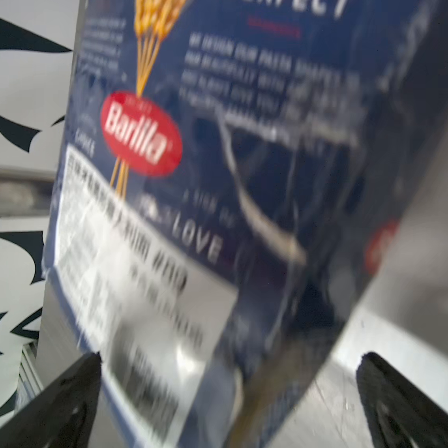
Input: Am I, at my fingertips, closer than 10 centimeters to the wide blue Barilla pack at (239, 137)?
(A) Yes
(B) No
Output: (A) Yes
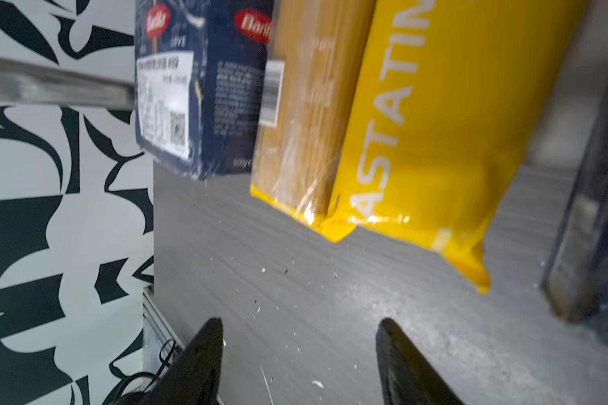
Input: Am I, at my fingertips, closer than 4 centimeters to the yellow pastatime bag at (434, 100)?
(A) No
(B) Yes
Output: (A) No
